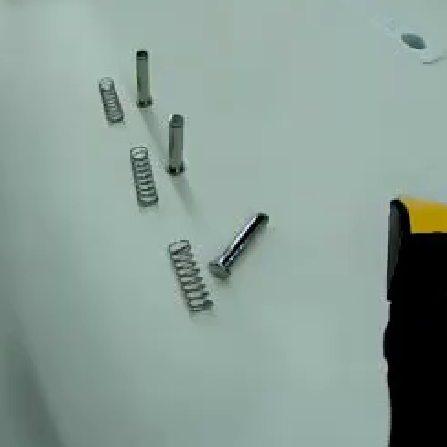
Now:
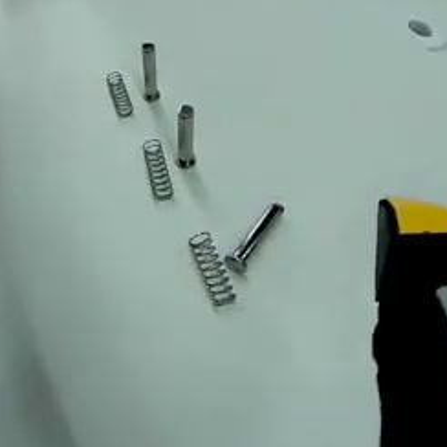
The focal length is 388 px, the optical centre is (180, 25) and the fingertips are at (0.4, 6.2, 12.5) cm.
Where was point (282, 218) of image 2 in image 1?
[267, 228]
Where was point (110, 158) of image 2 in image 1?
[99, 163]
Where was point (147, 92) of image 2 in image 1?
[140, 99]
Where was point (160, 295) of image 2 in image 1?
[142, 299]
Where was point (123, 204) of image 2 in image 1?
[110, 208]
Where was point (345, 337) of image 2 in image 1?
[333, 342]
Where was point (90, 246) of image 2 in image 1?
[77, 248]
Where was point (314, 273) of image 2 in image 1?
[296, 281]
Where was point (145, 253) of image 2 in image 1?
[130, 257]
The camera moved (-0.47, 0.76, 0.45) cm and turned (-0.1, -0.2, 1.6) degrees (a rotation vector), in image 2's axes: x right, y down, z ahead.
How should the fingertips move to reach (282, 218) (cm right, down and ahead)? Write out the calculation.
Match in image 1: (267, 228)
Lens distortion: too large to triangulate
Depth by eye ≈ 25.0 cm
Right of the camera ≈ 7.4 cm
Down from the camera ≈ 14.1 cm
From the fingertips = (right, down, depth) - fingertips = (7.4, 14.1, 25.0) - (0.4, 6.2, 12.5) = (7.0, 7.9, 12.5) cm
Between the fingers? no
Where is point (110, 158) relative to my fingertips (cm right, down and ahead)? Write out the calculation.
Match in image 1: (99, 163)
Lens distortion: too large to triangulate
Depth by eye ≈ 30.3 cm
Right of the camera ≈ -5.7 cm
Down from the camera ≈ 11.0 cm
From the fingertips = (right, down, depth) - fingertips = (-5.7, 11.0, 30.3) - (0.4, 6.2, 12.5) = (-6.1, 4.8, 17.8) cm
Between the fingers? no
